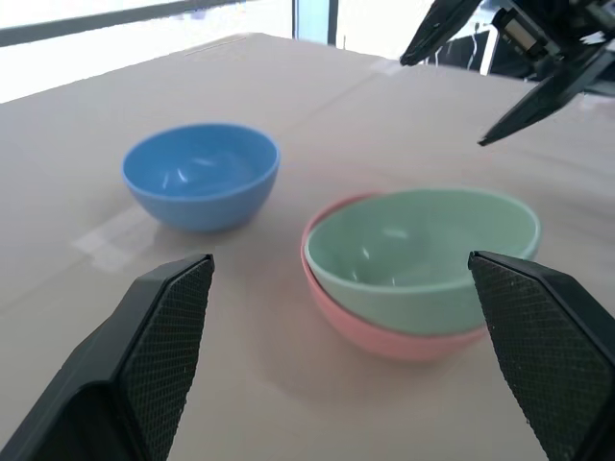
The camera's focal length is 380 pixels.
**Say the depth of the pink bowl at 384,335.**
Maybe 19.7 cm.

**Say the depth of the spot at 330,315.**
Maybe 21.5 cm.

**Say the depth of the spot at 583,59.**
Maybe 22.7 cm.

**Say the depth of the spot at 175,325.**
Maybe 7.5 cm.

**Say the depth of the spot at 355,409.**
Maybe 21.5 cm.

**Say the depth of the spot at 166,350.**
Maybe 7.1 cm.

